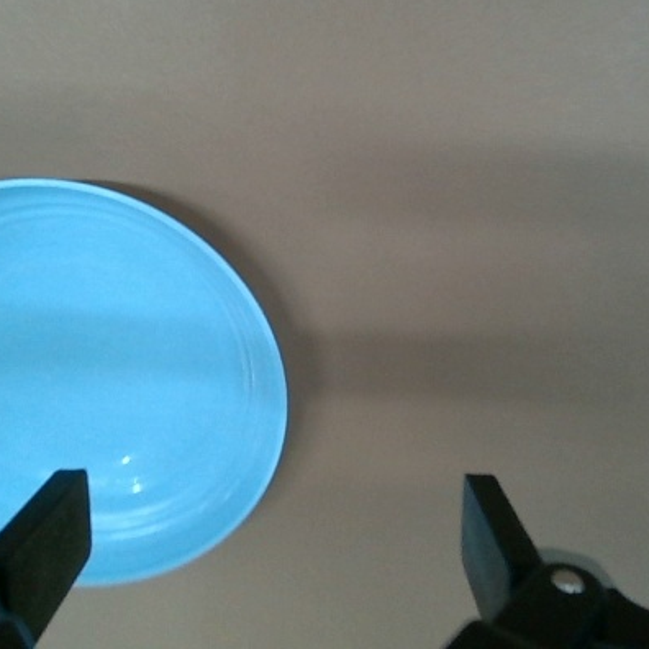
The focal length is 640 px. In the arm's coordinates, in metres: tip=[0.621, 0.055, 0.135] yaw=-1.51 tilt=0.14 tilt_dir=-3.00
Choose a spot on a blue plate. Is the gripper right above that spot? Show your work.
Blue plate: at (59, 379)
Going straight down, the gripper lands at: (293, 314)
Offset right in the picture: about -0.109 m
Offset up in the picture: about -0.028 m
Picture right, in the arm's axes = (cos(yaw), sin(yaw)) = (cos(-1.51), sin(-1.51)) = (0.061, -0.998)
Picture up, in the arm's axes = (-sin(yaw), cos(yaw)) = (0.998, 0.061)
Move = offset right * picture right + offset up * picture up = -0.109 * (0.061, -0.998) + (-0.028) * (0.998, 0.061) = (-0.035, 0.107) m
Target = tip + move = (0.621, 0.055) + (-0.035, 0.107) = (0.586, 0.162) m
Distance to move = sqrt((-0.035)^2 + 0.107^2) = 0.113 m
Lined up (within 0.02 m)? 0.113 >= 0.02, so no
